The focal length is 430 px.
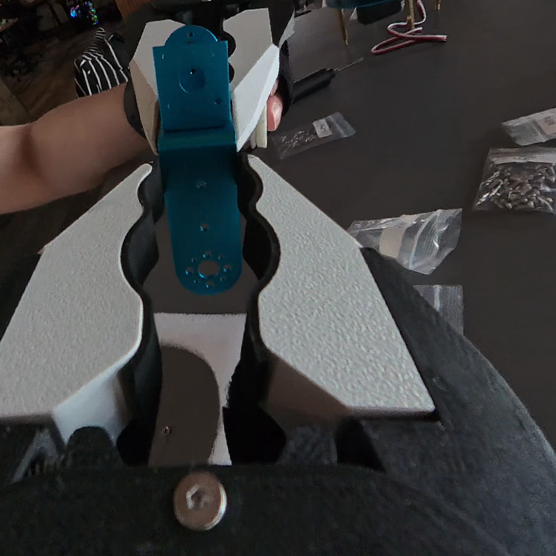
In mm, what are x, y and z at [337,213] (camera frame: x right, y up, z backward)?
(35, 44, -274)

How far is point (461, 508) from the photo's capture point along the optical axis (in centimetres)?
6.3

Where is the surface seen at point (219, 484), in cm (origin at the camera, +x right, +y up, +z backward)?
(-0.8, -2.4, -5.7)

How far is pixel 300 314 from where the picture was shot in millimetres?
83

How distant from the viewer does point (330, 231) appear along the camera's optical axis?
0.10 m

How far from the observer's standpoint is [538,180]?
0.809 ft

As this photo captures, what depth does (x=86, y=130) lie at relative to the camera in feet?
1.22

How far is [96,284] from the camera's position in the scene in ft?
0.27

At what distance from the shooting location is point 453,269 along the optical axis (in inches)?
8.91

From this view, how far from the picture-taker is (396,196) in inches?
10.65

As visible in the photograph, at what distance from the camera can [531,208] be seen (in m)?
0.24

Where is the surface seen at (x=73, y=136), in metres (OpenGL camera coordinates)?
(-0.196, 0.138, -0.373)
